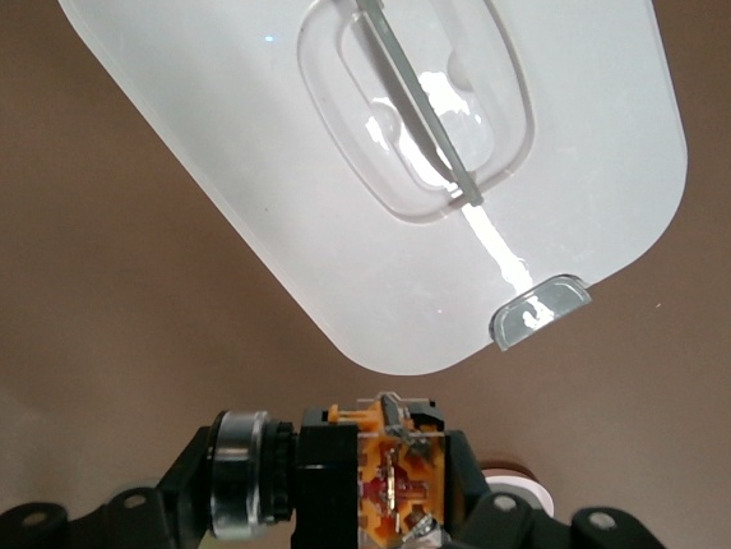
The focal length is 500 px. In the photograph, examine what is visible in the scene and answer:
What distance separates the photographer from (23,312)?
1.403 ft

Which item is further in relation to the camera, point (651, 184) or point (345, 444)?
point (651, 184)

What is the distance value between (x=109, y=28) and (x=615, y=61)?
24.1 centimetres

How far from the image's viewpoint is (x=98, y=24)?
213 millimetres

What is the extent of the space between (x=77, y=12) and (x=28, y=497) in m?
0.531

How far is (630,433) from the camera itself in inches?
23.85

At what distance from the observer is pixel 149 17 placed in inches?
8.46

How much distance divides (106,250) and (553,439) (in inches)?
20.73

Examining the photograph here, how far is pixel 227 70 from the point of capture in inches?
9.14

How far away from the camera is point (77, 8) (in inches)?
8.26

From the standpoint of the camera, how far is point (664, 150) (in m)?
0.275

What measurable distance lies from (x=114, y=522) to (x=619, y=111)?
0.282 m

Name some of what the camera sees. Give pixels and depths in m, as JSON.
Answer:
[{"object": "orange switch", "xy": [389, 479], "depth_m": 0.135}]

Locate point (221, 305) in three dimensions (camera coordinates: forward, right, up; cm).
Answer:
(44.8, -13.1, -2.8)

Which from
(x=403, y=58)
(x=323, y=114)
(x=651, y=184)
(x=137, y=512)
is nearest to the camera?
(x=137, y=512)

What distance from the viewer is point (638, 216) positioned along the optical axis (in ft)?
0.958

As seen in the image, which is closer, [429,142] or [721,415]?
[429,142]

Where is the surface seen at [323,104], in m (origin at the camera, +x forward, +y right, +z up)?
(0.245, -0.021, 0.084)
